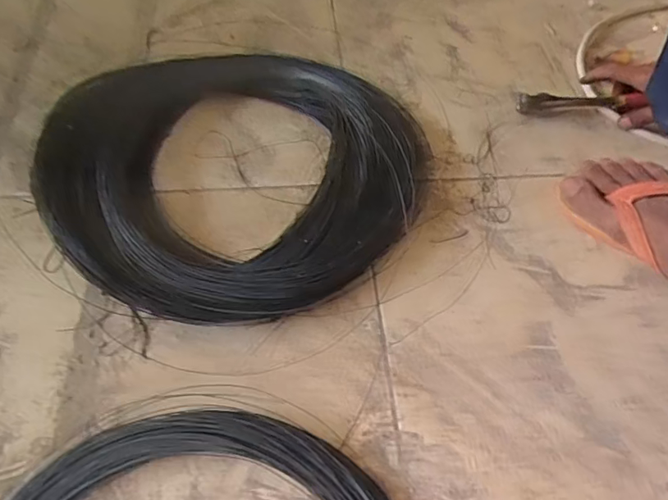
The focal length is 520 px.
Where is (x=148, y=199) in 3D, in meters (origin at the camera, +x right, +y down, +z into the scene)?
(-0.166, -0.045, 0.462)

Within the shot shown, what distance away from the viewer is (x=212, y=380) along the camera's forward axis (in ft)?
1.277

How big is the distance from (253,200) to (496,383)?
26.6 centimetres

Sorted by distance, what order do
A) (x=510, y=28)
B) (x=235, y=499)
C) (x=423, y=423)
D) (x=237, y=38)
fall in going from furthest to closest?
(x=510, y=28) > (x=237, y=38) > (x=423, y=423) > (x=235, y=499)

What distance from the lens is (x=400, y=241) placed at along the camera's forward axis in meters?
0.473

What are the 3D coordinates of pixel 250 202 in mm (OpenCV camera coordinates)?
(-78, -44, 484)

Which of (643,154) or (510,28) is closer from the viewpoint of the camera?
(643,154)

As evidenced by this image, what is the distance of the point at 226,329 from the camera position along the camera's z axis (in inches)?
16.40

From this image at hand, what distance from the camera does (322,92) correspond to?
0.495m

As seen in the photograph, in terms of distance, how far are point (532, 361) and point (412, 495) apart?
151 millimetres

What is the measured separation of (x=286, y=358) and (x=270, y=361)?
13 millimetres

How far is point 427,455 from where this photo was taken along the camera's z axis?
388 millimetres

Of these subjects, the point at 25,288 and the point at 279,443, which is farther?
the point at 25,288

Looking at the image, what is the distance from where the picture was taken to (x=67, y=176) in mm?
431

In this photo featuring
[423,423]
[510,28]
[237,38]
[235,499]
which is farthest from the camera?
[510,28]

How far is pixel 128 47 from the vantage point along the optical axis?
54.7cm

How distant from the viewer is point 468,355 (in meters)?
0.431

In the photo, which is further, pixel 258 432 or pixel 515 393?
pixel 515 393

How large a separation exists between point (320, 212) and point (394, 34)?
0.294 m

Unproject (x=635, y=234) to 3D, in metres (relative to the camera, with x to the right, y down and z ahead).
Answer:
(0.270, -0.014, 0.463)

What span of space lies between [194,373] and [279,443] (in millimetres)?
83

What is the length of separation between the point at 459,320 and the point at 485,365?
0.042m

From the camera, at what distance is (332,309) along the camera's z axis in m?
0.435
